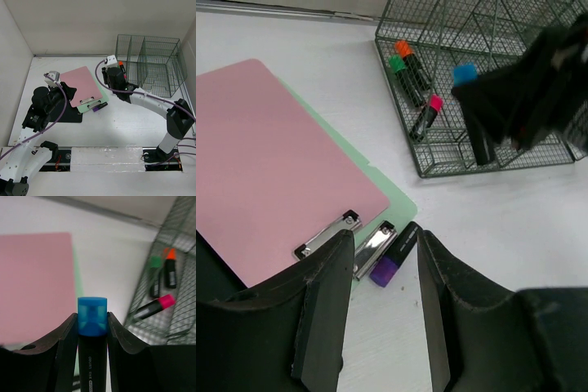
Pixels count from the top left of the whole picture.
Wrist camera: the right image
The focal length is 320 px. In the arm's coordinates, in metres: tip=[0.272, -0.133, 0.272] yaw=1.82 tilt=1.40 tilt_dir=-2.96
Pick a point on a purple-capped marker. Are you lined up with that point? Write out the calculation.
Purple-capped marker: pixel (397, 255)
Spot straight below the gripper: (309, 316)
Offset right in the image ≈ 0.103 m
Offset up in the image ≈ 0.080 m
Image right, in the arm's axes = (cos(yaw), sin(yaw)) = (cos(1.82), sin(1.82)) = (-0.247, 0.969)
Image up, in the arm's axes = (-sin(yaw), cos(yaw)) = (-0.969, -0.247)
Move = offset right × image right + offset up × image up = 0.103 × (-0.247, 0.969) + 0.080 × (-0.969, -0.247) = (-0.103, 0.080) m
Goal = tip + move = (0.272, -0.133) + (-0.103, 0.080) = (0.169, -0.053) m
Length of the move = √((-0.103)² + 0.080²) = 0.130 m
Lined up (within 0.02 m)? 0.130 ≥ 0.02, so no
